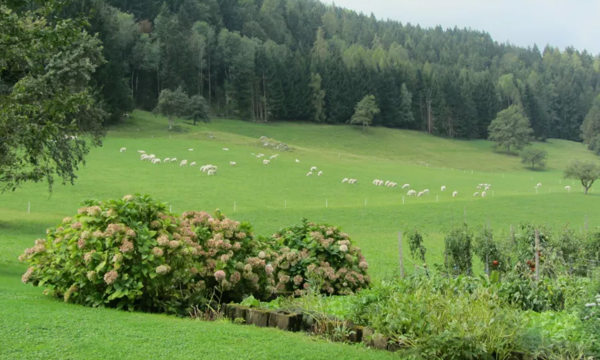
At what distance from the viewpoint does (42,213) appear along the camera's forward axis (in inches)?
1387

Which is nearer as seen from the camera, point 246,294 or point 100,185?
point 246,294

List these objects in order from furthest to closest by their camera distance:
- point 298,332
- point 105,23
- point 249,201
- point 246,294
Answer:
point 105,23
point 249,201
point 246,294
point 298,332

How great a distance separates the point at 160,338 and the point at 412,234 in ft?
42.1

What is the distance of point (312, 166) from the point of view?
61491mm

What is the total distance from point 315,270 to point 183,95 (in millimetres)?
71793

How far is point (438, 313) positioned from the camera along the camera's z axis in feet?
23.8

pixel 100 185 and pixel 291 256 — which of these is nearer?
pixel 291 256

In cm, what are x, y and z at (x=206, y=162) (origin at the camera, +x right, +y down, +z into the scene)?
(-943, -173, 5779)

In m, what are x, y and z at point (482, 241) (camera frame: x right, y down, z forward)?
(5.38, 1.82, 16.90)

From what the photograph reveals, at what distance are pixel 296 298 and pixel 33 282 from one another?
484 cm

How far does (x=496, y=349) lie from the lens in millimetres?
6675

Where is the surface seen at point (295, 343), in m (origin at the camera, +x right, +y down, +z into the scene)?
(-0.06, 2.14, 7.47)

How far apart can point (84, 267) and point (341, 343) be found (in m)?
4.72

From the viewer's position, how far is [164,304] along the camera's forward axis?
964 centimetres

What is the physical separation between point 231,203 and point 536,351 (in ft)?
118

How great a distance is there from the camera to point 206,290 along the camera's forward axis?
34.0 ft

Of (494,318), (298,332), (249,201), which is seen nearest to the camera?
(494,318)

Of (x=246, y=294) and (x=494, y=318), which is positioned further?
(x=246, y=294)

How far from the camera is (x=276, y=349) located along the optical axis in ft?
23.3

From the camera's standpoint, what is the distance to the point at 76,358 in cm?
643

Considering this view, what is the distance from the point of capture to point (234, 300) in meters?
10.6

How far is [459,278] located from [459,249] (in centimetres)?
775
